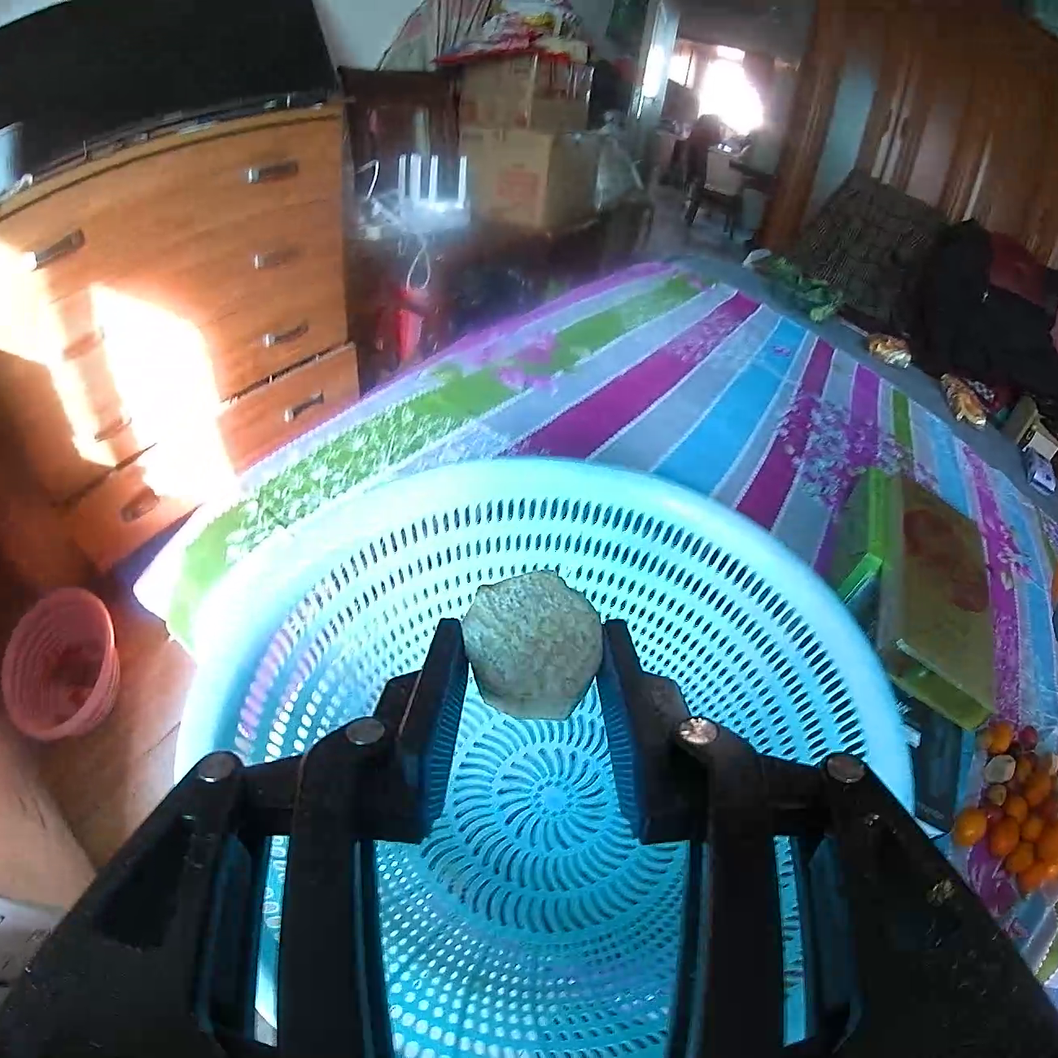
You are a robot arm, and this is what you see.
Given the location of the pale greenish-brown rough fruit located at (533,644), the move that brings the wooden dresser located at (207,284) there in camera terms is 58 cm right, 45 cm down and 60 cm back.
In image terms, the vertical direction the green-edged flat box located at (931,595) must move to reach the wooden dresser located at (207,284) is up.
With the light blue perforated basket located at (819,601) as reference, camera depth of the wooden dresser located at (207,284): farther.
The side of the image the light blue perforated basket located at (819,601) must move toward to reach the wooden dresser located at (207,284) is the left.
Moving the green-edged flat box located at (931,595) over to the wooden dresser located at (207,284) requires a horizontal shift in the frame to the left.
